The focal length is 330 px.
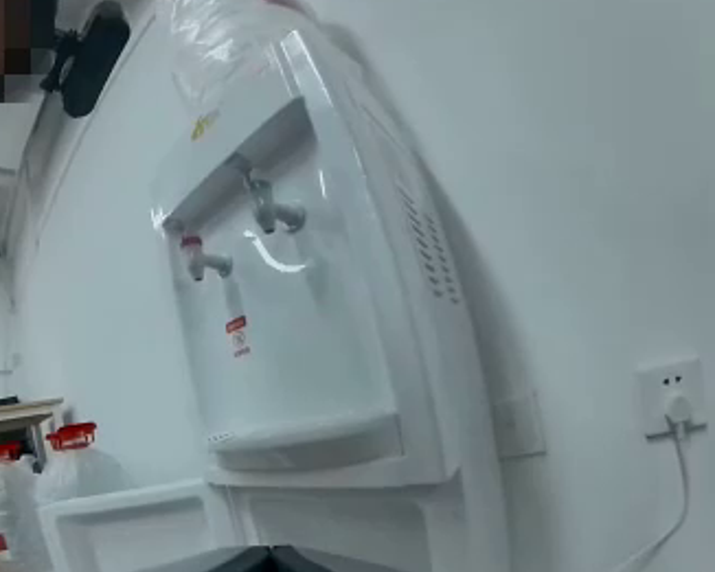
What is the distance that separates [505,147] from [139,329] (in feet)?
3.61

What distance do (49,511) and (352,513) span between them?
0.46 meters

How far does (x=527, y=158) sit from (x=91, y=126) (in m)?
2.05

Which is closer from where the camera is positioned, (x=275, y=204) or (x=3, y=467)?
(x=275, y=204)

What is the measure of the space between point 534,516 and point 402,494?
0.29 metres

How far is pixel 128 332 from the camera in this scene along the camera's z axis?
100.1 centimetres

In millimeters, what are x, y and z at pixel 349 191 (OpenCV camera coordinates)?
(-5, -77, 281)

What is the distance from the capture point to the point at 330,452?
23.7 centimetres

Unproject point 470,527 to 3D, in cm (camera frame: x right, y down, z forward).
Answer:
(10.7, 19.4, 23.4)

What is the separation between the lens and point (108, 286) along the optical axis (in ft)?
3.70

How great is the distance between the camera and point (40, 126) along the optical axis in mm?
2036

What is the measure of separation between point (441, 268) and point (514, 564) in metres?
0.44

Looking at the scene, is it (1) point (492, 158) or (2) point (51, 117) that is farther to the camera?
(2) point (51, 117)

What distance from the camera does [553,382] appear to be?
0.43 meters

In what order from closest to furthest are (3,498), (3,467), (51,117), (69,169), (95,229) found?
1. (3,498)
2. (3,467)
3. (95,229)
4. (69,169)
5. (51,117)

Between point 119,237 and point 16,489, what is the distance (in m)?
0.98

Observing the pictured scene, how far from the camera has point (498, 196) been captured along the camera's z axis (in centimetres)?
50.4

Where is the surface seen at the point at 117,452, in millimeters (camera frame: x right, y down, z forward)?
(-987, 652, 1010)

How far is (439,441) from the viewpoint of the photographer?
8.79 inches

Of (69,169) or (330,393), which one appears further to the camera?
(69,169)

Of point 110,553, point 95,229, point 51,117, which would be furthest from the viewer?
point 51,117

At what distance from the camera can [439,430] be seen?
8.93 inches

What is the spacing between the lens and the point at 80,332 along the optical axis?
1.29 metres
